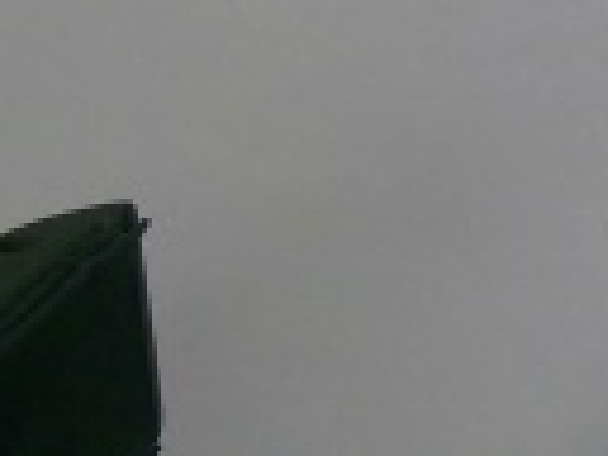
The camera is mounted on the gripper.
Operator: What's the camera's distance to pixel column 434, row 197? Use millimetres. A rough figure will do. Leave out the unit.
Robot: 203
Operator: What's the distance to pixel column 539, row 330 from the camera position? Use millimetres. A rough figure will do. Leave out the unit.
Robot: 179
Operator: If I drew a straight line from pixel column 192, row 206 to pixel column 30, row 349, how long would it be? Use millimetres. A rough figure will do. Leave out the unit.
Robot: 132
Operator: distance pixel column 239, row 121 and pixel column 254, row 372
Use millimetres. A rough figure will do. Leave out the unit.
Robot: 63
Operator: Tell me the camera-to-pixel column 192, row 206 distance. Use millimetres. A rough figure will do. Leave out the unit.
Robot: 211
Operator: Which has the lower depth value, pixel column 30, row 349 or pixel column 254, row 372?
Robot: pixel column 30, row 349
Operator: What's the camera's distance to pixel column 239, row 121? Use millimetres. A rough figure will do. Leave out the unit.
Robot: 225
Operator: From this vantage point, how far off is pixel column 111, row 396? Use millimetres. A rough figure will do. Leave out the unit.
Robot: 89
